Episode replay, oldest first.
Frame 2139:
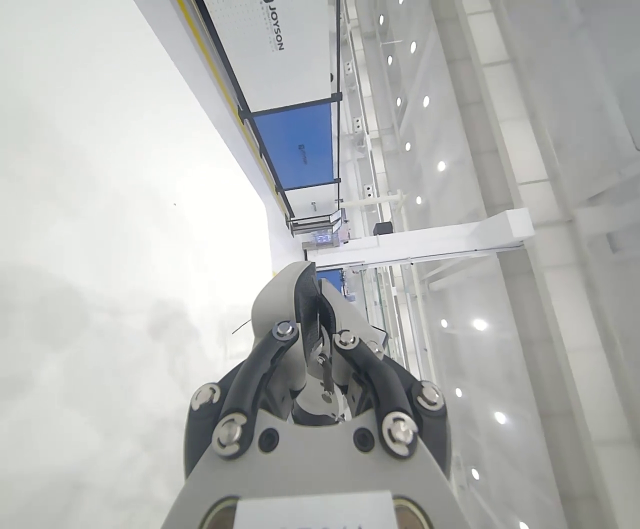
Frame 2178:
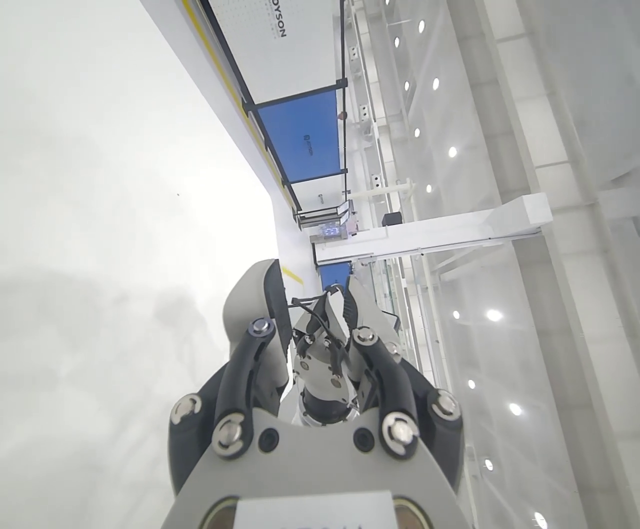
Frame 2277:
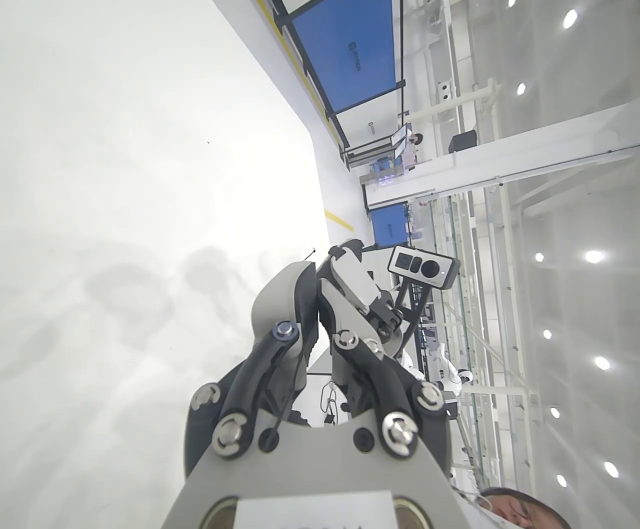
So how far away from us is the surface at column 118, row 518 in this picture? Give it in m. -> 0.15 m
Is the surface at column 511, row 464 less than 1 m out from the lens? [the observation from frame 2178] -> nope
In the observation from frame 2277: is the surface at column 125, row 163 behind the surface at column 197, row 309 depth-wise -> nope
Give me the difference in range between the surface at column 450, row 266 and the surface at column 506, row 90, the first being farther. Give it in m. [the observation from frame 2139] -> 1.29 m
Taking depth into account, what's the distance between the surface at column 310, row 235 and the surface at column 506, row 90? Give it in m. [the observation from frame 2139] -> 3.14 m
